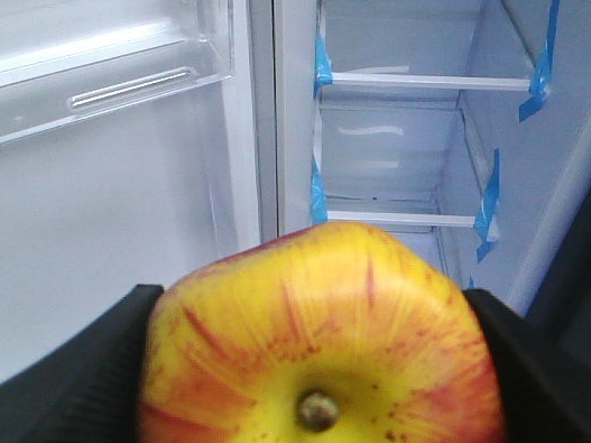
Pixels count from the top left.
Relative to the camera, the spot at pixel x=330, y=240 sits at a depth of four inches.
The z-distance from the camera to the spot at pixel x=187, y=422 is four inches.
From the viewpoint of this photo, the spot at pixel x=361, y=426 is four inches away.
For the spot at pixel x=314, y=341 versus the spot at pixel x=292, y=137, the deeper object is the spot at pixel x=292, y=137.
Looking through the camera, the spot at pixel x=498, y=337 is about four inches away.
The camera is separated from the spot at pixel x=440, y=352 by four inches.
